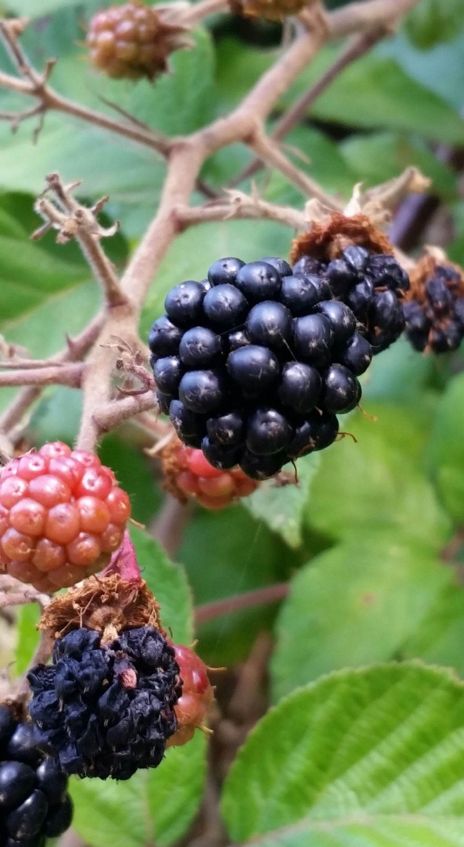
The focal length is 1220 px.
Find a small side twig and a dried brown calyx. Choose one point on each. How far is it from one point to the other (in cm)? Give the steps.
Small side twig: pixel (80, 231), depth ~ 12.4 cm
Dried brown calyx: pixel (107, 600), depth ~ 11.0 cm
Gap across the image ~ 3.6 cm
Depth gap = 12.4 - 11.0 = 1.4 cm
Total distance = sqrt(gap across the image**2 + depth gap**2) = sqrt(3.6**2 + 1.4**2) = 3.9 cm
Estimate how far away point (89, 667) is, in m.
0.104
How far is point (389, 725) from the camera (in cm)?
14.6
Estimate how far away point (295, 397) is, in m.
0.105
